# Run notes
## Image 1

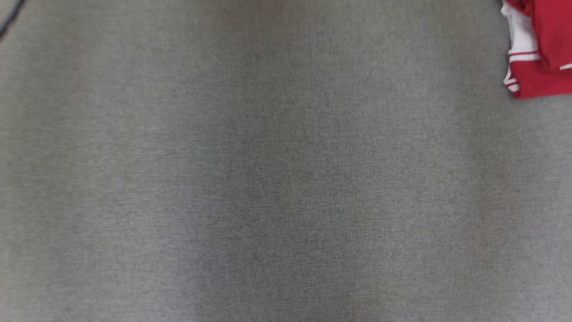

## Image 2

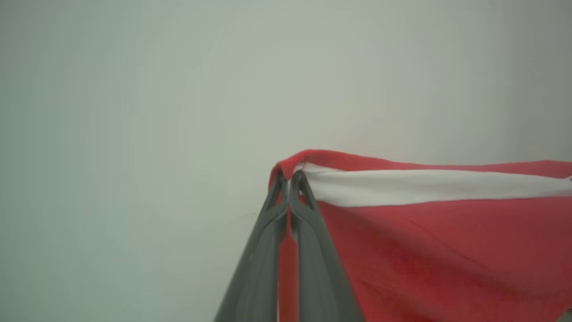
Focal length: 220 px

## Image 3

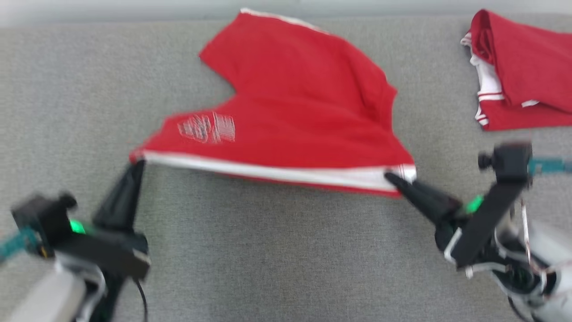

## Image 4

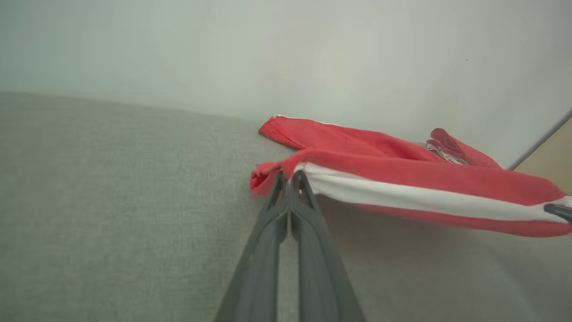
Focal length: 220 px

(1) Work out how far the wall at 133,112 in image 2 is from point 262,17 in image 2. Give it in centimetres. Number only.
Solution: 26.0
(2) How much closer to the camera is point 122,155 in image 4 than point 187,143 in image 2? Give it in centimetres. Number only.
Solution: 12.1
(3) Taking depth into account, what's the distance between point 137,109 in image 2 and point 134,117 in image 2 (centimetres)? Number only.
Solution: 1.2
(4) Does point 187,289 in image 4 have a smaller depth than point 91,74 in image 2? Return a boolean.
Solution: true
